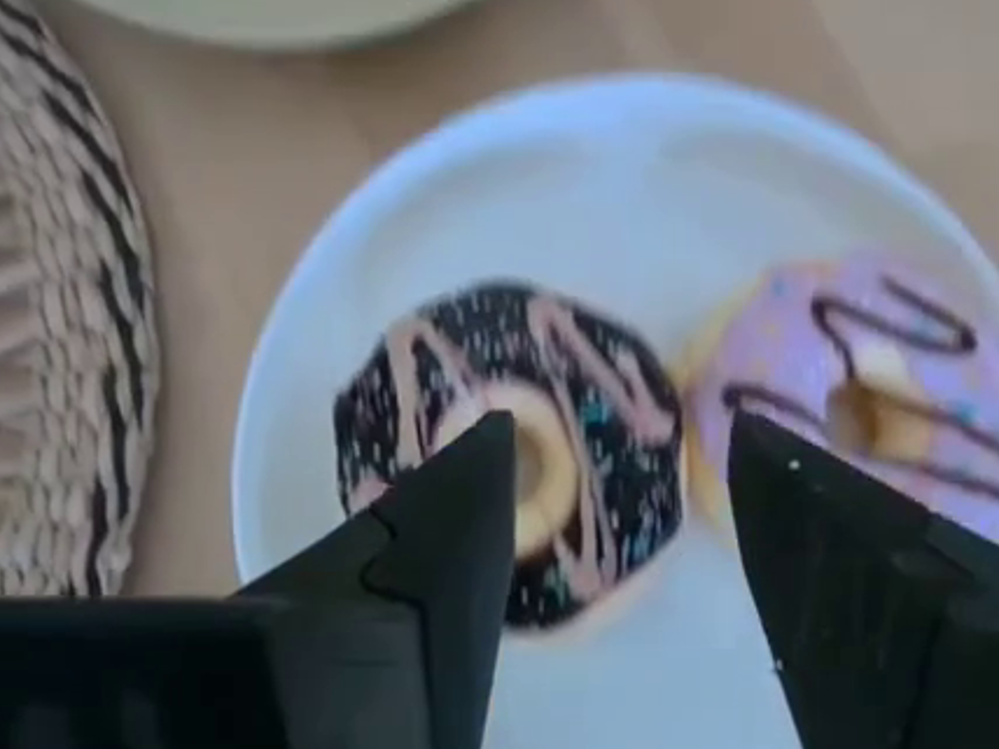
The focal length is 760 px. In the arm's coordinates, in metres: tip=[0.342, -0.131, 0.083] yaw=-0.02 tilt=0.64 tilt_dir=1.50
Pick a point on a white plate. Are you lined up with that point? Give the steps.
White plate: pixel (622, 190)
Where the gripper would land, going straight down: (585, 498)
Gap right in the image ~ 0.013 m
Gap up in the image ~ 0.084 m
Image right, in the arm's axes = (cos(yaw), sin(yaw)) = (cos(-0.02), sin(-0.02)) = (1.000, -0.020)
Image up, in the arm's axes = (-sin(yaw), cos(yaw)) = (0.020, 1.000)
Move = gap right * image right + gap up * image up = 0.013 * (1.000, -0.020) + 0.084 * (0.020, 1.000) = (0.015, 0.084) m
Target = tip + move = (0.342, -0.131) + (0.015, 0.084) = (0.357, -0.047) m
Length of the move = sqrt(0.015**2 + 0.084**2) = 0.085 m
Lined up (within 0.02 m)? 0.085 >= 0.02, so no
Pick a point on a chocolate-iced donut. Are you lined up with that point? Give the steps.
Chocolate-iced donut: pixel (500, 346)
Where the gripper would land, going straight down: (585, 498)
Gap right in the image ~ -0.019 m
Gap up in the image ~ 0.034 m
Image right, in the arm's axes = (cos(yaw), sin(yaw)) = (cos(-0.02), sin(-0.02)) = (1.000, -0.020)
Image up, in the arm's axes = (-sin(yaw), cos(yaw)) = (0.020, 1.000)
Move = gap right * image right + gap up * image up = -0.019 * (1.000, -0.020) + 0.034 * (0.020, 1.000) = (-0.018, 0.034) m
Target = tip + move = (0.342, -0.131) + (-0.018, 0.034) = (0.324, -0.097) m
Length of the move = sqrt((-0.018)**2 + 0.034**2) = 0.038 m
Lined up (within 0.02 m)? 0.038 >= 0.02, so no
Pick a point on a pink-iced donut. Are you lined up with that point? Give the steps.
Pink-iced donut: pixel (855, 353)
Where the gripper would land, going straight down: (585, 498)
Gap right in the image ~ 0.063 m
Gap up in the image ~ 0.033 m
Image right, in the arm's axes = (cos(yaw), sin(yaw)) = (cos(-0.02), sin(-0.02)) = (1.000, -0.020)
Image up, in the arm's axes = (-sin(yaw), cos(yaw)) = (0.020, 1.000)
Move = gap right * image right + gap up * image up = 0.063 * (1.000, -0.020) + 0.033 * (0.020, 1.000) = (0.064, 0.032) m
Target = tip + move = (0.342, -0.131) + (0.064, 0.032) = (0.406, -0.099) m
Length of the move = sqrt(0.064**2 + 0.032**2) = 0.072 m
Lined up (within 0.02 m)? 0.072 >= 0.02, so no
